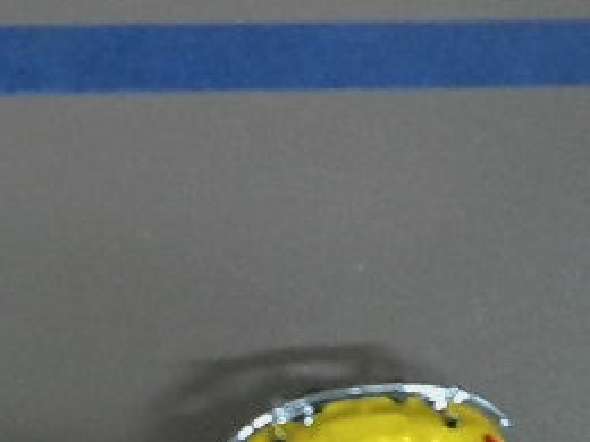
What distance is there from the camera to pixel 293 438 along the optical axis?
0.468ft

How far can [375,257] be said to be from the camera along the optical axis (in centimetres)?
16.4

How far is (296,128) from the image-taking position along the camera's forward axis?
0.537 ft

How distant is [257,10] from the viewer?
0.16 metres

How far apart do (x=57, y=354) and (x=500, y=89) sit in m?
0.08

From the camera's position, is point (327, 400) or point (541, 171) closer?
point (327, 400)

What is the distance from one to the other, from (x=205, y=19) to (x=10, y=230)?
0.145 feet

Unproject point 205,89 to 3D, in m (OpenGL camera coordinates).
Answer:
(-0.014, 0.020, -0.162)

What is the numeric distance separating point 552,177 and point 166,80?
0.06 metres

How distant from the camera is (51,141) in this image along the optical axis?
160mm

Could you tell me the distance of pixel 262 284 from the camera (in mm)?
162

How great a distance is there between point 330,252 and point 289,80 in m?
0.03

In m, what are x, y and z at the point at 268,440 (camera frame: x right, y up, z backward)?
(-0.004, -0.030, -0.143)

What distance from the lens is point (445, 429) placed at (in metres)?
0.14

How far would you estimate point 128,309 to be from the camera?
160mm

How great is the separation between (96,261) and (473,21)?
0.229ft

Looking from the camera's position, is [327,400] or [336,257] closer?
[327,400]

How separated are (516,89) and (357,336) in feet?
0.15

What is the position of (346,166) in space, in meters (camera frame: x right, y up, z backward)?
(0.008, 0.008, -0.164)

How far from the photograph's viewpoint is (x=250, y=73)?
163mm
